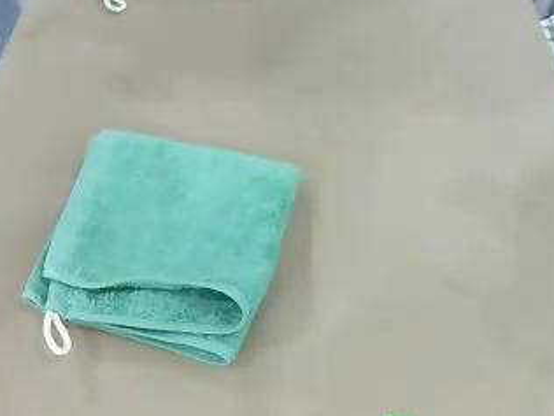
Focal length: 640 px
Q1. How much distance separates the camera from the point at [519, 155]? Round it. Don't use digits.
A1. Fifty-seven centimetres.

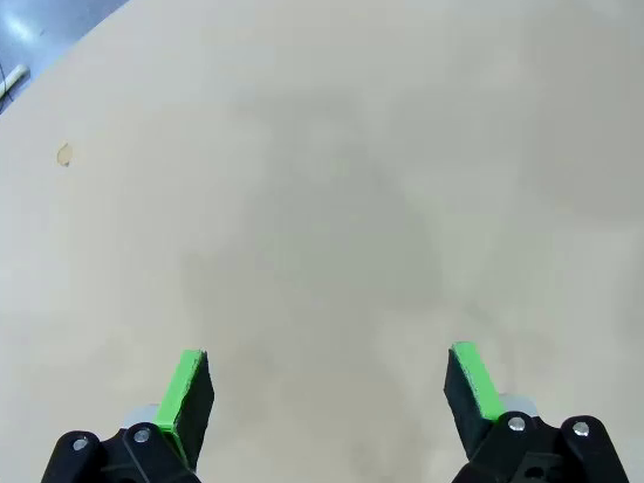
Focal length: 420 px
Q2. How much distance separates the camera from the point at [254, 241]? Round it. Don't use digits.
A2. Twenty-six centimetres.

